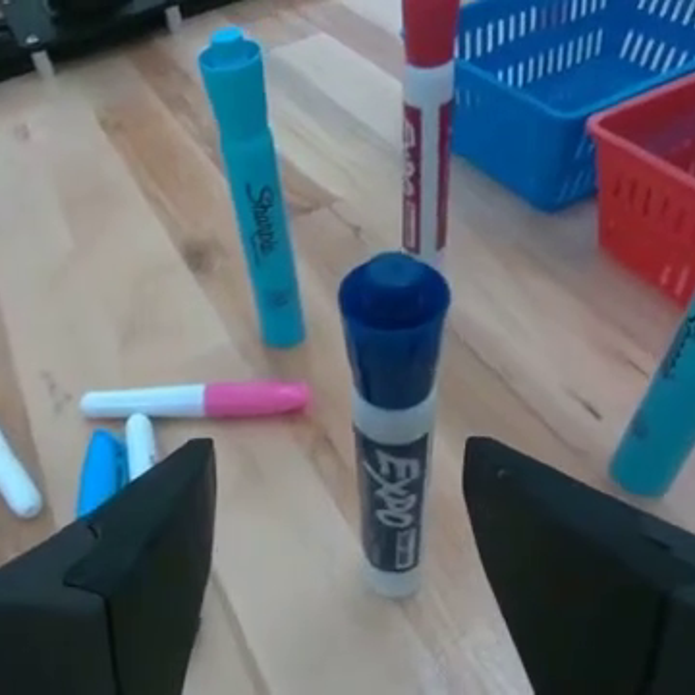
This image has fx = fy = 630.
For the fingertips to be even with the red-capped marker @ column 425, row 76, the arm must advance 125 millimeters.
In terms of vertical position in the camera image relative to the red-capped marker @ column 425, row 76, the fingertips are further down.
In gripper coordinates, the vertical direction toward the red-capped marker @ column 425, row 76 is up.
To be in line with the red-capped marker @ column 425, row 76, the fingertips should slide 37 millimeters to the right.
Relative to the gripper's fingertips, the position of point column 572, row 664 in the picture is lower.
